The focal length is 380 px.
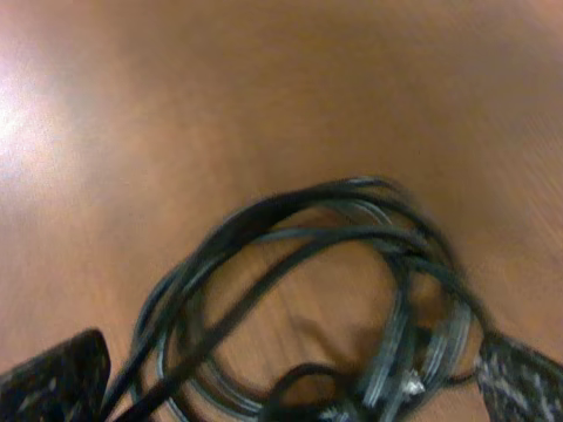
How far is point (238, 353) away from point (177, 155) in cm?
12.2

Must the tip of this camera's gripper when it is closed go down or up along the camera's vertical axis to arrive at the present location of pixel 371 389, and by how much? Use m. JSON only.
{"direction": "down", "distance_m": 0.056}

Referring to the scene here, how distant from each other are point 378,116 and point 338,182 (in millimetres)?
57

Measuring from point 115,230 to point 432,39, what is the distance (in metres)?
0.251

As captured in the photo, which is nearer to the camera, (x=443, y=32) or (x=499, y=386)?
(x=499, y=386)

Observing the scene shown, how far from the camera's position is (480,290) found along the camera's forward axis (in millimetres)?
215

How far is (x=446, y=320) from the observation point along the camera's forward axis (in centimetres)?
20.7

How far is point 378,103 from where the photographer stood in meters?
0.253

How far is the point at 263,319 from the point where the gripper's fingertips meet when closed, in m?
0.116

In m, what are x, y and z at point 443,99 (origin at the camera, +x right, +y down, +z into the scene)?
(0.111, -0.077, 0.256)

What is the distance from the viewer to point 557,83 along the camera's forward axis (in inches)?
10.34

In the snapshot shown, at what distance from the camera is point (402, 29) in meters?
0.273

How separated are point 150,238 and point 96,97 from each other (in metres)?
0.103

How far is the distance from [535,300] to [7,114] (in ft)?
1.115

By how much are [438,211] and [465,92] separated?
0.093 m

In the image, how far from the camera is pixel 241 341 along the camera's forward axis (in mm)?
204

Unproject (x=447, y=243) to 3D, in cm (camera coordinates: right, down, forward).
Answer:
(9.9, 1.9, 22.3)

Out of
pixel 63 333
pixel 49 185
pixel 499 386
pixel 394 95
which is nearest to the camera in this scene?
pixel 499 386

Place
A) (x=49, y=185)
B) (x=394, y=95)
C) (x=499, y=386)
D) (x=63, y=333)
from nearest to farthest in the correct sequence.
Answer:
(x=499, y=386) < (x=63, y=333) < (x=49, y=185) < (x=394, y=95)

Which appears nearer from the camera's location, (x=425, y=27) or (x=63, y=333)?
(x=63, y=333)

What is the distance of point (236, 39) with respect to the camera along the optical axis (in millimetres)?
266

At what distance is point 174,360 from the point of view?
0.197m

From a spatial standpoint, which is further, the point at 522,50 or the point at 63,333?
the point at 522,50

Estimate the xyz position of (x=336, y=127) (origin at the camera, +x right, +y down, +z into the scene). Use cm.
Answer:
(3.6, -5.4, 24.6)

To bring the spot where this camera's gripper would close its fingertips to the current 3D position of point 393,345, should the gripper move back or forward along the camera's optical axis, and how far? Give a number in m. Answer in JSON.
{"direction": "forward", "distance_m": 0.103}

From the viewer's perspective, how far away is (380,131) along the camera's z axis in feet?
0.808

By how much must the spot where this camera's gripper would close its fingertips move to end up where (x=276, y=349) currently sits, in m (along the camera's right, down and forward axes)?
(-0.006, 0.040, 0.108)
